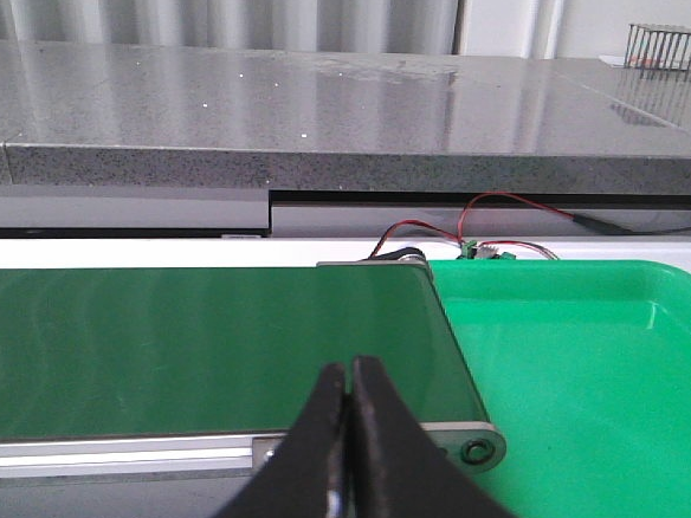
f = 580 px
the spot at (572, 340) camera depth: 41.3 centimetres
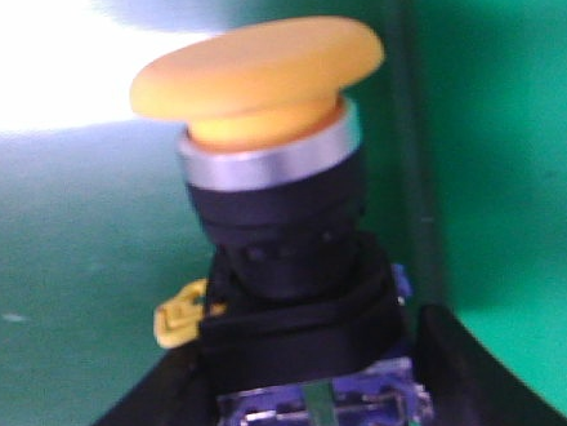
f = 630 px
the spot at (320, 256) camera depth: 9.8 centimetres
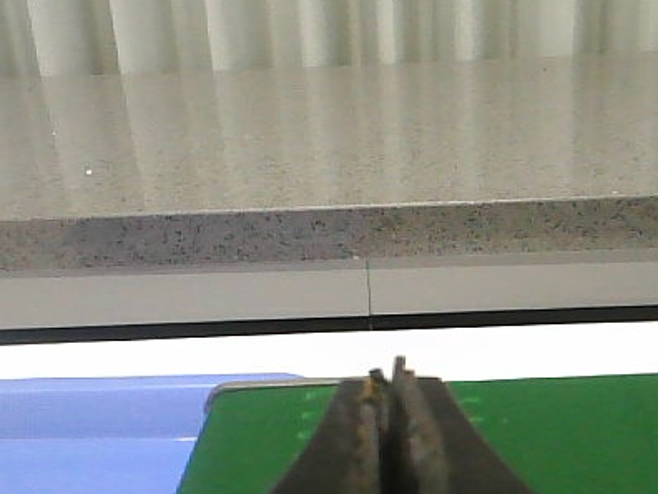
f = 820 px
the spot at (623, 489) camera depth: 29.5 centimetres
